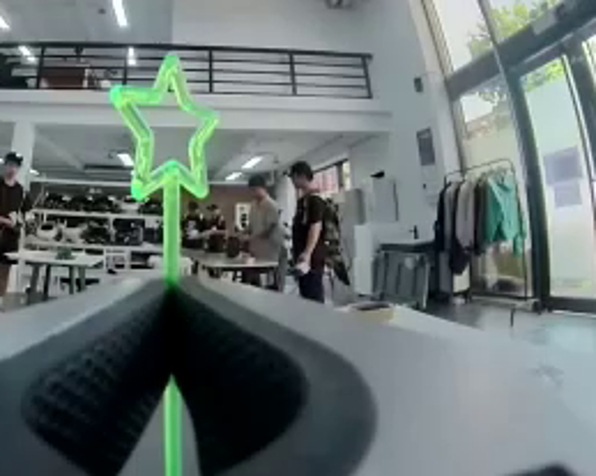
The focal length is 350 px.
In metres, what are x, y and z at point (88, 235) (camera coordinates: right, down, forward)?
(-2.866, 0.135, 4.412)

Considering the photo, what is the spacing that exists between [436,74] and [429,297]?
2941 mm

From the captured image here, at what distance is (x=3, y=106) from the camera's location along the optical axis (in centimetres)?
351.0

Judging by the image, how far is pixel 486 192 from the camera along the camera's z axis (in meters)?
3.70

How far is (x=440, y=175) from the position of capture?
473.5cm

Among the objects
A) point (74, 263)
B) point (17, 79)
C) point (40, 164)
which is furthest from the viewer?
point (40, 164)

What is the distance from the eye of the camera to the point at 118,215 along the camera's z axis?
4439 mm

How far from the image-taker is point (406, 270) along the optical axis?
4788 millimetres

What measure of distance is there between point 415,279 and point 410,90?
2.60m

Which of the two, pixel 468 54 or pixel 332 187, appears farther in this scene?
pixel 332 187

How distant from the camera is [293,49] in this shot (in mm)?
5228

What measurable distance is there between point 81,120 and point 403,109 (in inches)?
189.29

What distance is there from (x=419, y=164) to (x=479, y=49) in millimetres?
1718

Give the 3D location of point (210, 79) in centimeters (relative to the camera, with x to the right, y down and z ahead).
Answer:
(-124.1, -237.3, 480.6)

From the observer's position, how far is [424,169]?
500.0 centimetres

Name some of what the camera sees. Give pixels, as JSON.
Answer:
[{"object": "star stick", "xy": [166, 132]}]

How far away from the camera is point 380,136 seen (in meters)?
5.92

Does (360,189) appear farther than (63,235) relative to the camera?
Yes
